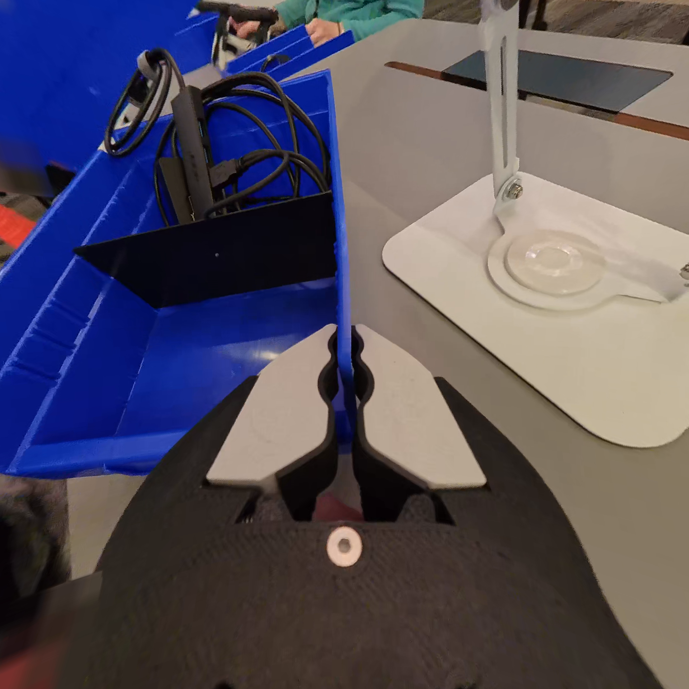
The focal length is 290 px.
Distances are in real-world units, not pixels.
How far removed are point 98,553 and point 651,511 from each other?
1.013ft

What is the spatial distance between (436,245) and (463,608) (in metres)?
0.251

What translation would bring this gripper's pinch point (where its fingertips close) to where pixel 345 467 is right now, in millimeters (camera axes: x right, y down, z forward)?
(1, 83, 33)

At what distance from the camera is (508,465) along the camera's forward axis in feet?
0.225

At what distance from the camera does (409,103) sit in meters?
0.401

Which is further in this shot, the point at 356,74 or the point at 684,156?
the point at 356,74

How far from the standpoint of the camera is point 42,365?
171mm

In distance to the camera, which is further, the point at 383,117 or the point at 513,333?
the point at 383,117

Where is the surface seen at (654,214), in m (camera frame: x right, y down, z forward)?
(0.242, -0.102, 0.226)

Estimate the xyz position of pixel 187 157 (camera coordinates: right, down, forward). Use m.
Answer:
(-0.125, -0.149, 0.231)

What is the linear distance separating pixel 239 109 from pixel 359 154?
16.9 cm

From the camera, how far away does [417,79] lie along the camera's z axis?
435mm

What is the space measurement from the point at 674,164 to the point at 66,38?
21.52 inches

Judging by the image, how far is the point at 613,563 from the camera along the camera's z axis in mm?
133

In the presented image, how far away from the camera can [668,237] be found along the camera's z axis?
20.9 cm

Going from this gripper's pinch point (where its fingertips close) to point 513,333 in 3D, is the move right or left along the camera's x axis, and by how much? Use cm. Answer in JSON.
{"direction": "right", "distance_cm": 11.5}

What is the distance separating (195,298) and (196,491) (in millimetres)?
225

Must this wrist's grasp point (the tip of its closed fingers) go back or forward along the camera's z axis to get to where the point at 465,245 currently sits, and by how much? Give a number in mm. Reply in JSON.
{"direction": "forward", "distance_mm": 100}

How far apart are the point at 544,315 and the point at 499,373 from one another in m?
0.054

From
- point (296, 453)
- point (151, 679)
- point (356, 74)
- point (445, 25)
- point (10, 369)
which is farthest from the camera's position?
point (445, 25)

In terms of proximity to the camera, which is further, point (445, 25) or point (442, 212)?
point (445, 25)

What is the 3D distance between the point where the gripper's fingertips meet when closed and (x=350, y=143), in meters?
0.348

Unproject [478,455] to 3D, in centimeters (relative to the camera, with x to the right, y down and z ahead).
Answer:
(3.3, 2.7, 7.1)

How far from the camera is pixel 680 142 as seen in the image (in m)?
0.260

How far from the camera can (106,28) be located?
277 millimetres

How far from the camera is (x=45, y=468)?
0.478 ft

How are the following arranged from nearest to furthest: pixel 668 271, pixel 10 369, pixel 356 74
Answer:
pixel 10 369, pixel 668 271, pixel 356 74
